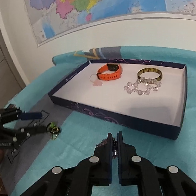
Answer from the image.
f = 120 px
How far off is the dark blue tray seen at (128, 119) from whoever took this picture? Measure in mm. 161mm
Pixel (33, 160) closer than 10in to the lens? yep
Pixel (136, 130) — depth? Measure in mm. 169mm
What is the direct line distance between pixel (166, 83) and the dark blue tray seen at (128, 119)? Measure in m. 0.140m
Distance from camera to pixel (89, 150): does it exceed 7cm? yep
